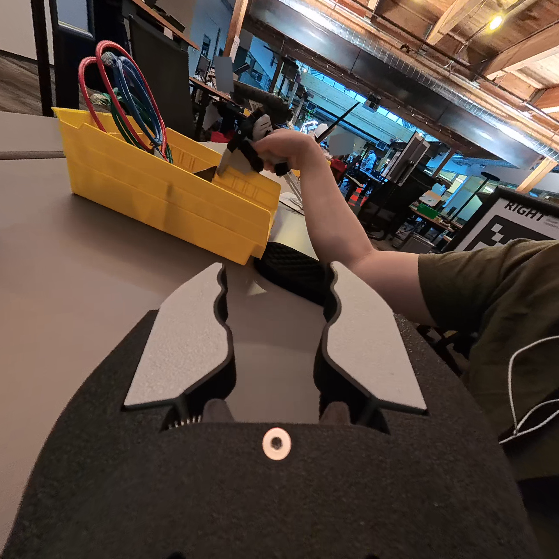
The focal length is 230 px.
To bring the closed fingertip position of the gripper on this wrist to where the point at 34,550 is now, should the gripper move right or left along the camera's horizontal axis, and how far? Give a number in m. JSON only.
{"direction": "left", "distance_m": 0.040}

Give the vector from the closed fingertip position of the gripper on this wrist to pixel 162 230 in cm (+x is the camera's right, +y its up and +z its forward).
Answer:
(-17.3, 6.5, 20.6)

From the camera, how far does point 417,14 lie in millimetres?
4075

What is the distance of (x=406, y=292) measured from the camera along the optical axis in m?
0.367

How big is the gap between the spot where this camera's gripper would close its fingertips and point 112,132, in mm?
423

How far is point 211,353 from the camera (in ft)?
0.241

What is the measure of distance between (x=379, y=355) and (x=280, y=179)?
122.0cm

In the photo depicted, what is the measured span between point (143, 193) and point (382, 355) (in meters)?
0.360

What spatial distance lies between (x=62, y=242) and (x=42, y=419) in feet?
0.637

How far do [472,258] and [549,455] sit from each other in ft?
0.768

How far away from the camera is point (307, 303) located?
37.1 centimetres

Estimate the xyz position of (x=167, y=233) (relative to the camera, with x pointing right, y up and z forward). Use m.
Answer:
(-0.170, 0.070, 0.356)

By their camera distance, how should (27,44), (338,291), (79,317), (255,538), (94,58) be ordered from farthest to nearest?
1. (27,44)
2. (94,58)
3. (79,317)
4. (338,291)
5. (255,538)

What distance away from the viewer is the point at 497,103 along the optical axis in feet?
14.186

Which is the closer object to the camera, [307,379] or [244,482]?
[244,482]

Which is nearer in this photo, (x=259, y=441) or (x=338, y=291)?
(x=259, y=441)

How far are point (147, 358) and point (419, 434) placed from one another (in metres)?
0.076

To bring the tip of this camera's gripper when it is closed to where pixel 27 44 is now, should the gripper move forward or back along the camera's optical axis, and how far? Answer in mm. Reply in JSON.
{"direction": "forward", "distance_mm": 3367}

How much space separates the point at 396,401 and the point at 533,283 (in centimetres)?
34.2

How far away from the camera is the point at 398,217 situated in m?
2.199

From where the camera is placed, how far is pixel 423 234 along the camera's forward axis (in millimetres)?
4625

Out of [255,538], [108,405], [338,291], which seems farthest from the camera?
[338,291]

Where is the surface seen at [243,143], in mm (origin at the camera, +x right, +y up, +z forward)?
(-67, 254, 440)

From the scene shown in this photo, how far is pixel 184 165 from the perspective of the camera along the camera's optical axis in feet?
1.597

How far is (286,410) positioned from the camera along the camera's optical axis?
0.216 m

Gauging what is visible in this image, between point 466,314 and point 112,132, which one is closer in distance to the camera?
point 466,314

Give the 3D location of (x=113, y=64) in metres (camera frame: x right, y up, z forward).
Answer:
(-0.205, 0.266, 0.290)
